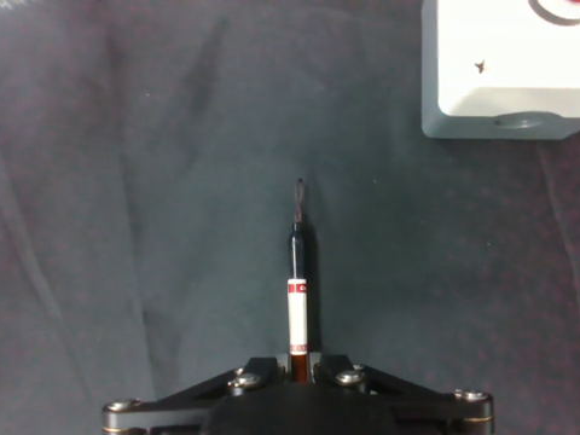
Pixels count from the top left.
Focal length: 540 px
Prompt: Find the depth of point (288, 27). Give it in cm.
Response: Estimated at 28.9 cm.

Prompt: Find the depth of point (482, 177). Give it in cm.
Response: Estimated at 27.6 cm.

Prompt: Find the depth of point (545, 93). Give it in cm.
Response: Estimated at 20.5 cm.

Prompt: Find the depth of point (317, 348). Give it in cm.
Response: Estimated at 27.2 cm.

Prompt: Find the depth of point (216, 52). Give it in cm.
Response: Estimated at 29.0 cm.

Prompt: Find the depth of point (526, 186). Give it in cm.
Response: Estimated at 27.5 cm.

